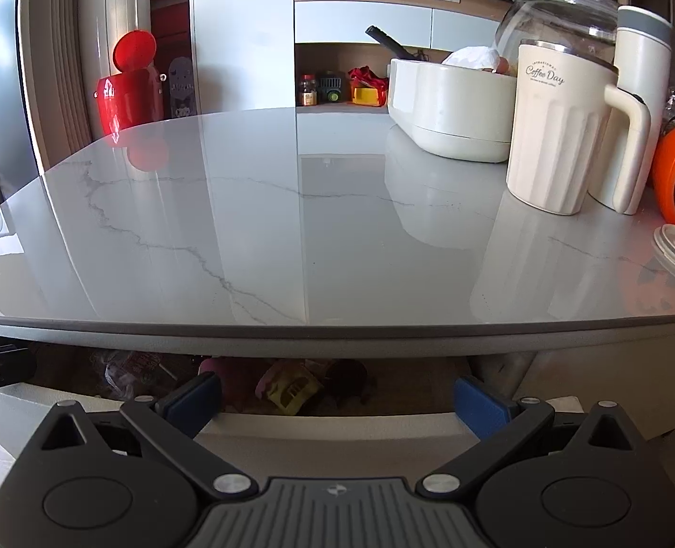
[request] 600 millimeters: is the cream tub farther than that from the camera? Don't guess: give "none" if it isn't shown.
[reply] No
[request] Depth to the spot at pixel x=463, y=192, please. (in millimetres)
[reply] 282 millimeters
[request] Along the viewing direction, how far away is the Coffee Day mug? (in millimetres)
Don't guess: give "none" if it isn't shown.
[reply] 218 millimeters
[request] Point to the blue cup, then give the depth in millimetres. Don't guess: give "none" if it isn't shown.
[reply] none
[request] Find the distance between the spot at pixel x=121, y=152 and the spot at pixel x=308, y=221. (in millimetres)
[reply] 392 millimeters
